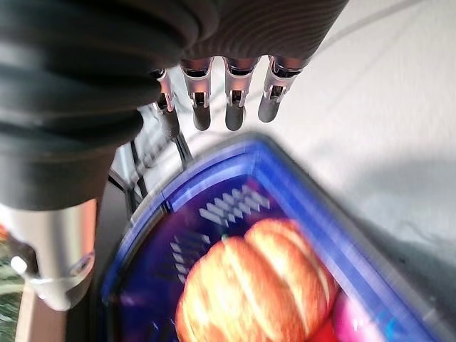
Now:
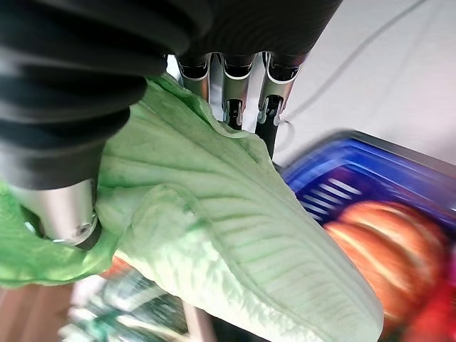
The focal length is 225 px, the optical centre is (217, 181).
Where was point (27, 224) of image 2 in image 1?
on the gripper
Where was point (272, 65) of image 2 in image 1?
on the gripper
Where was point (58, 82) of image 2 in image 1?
on the gripper
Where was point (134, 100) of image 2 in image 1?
on the gripper
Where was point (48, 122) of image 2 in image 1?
on the gripper
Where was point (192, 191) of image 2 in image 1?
out of view
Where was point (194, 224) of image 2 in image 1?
out of view
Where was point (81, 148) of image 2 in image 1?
on the gripper
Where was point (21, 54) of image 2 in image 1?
on the gripper
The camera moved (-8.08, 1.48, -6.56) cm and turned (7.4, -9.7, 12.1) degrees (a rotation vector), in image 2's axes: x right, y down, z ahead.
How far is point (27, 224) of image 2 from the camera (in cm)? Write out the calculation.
Same point in image 1: it moves with the camera, so can't triangulate
Depth ≈ 8.2 cm
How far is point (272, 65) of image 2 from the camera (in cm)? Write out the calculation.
Same point in image 1: it moves with the camera, so can't triangulate
Depth ≈ 10.8 cm
